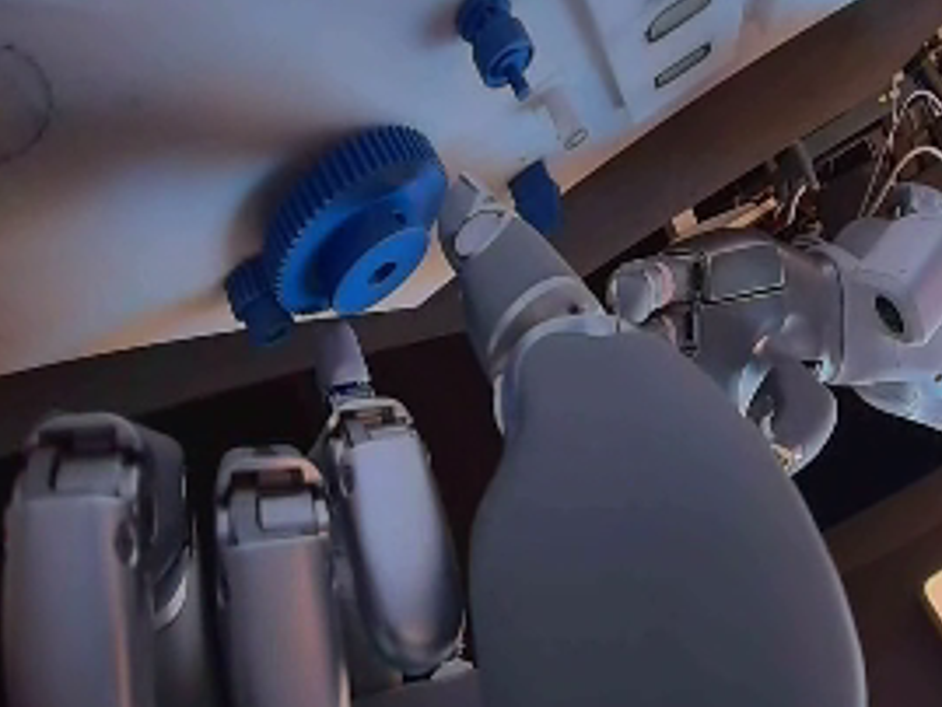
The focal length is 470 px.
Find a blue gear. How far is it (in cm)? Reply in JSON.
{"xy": [355, 225], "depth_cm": 12.3}
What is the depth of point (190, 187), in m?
0.095
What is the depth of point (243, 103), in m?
0.084
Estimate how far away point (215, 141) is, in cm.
8.8
